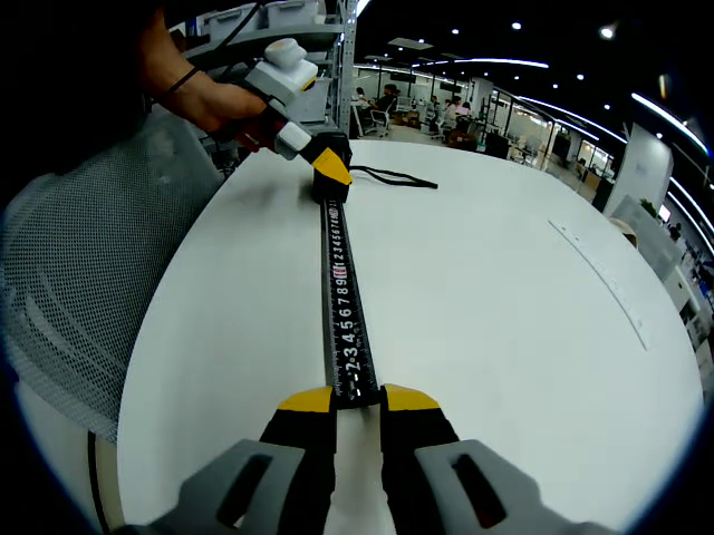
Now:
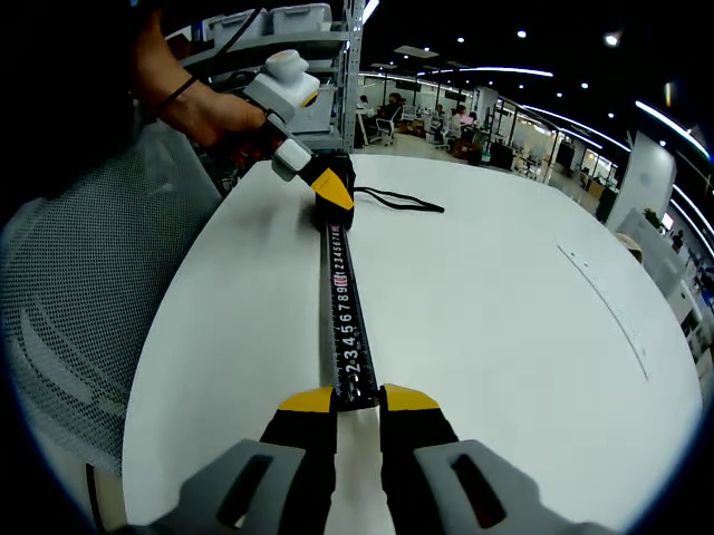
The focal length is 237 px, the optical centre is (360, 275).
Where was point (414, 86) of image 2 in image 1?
[409, 77]
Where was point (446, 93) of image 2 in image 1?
[441, 84]
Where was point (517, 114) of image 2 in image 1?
[512, 105]
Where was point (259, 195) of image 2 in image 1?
[260, 174]
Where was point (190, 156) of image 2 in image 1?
[193, 142]
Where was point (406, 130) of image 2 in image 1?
[401, 122]
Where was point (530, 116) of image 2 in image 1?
[526, 107]
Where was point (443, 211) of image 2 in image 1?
[437, 187]
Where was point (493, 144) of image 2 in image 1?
[489, 134]
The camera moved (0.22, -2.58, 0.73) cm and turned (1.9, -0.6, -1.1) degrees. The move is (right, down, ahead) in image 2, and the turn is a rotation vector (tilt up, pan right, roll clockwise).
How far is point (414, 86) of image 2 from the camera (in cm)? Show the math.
Same point in image 1: (409, 77)
Lens distortion: too large to triangulate
Depth by eye: about 451.3 cm
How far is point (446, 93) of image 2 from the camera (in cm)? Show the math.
Same point in image 1: (441, 84)
Lens distortion: too large to triangulate
Depth by eye: about 446.6 cm
